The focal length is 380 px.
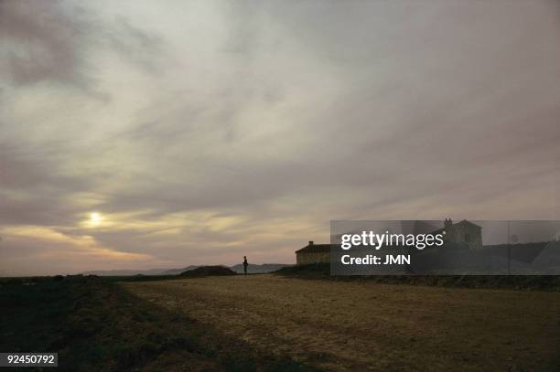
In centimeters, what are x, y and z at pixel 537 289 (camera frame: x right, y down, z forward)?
(1390, 558, 2064)

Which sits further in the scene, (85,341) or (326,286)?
(326,286)

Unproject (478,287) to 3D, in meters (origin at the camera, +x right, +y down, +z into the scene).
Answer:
(12.08, 6.19, 23.33)

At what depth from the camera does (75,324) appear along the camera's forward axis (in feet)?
44.5

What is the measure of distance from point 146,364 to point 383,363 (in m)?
5.35

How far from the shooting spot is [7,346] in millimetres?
11516

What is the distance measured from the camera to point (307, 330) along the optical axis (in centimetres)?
1213

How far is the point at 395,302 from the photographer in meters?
17.9

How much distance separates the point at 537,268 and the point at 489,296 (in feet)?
31.7

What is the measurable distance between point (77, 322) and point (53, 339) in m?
1.91

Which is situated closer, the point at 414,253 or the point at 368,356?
the point at 368,356

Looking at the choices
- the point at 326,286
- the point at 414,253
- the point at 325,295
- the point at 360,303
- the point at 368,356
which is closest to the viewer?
the point at 368,356

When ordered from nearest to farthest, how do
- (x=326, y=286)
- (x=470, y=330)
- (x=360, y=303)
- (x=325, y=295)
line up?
(x=470, y=330), (x=360, y=303), (x=325, y=295), (x=326, y=286)

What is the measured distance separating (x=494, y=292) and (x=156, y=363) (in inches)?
737

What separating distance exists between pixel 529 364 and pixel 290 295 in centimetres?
1503

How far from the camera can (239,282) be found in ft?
114

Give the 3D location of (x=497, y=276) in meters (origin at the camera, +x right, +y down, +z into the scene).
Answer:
(13.80, 5.75, 24.28)

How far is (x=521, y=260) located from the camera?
3017cm

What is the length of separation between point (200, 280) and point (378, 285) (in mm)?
22054

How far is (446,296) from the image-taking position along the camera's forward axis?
63.2 ft

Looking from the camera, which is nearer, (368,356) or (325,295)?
(368,356)

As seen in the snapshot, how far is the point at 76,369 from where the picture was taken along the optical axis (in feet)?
29.0

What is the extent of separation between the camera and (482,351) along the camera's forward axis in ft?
29.5
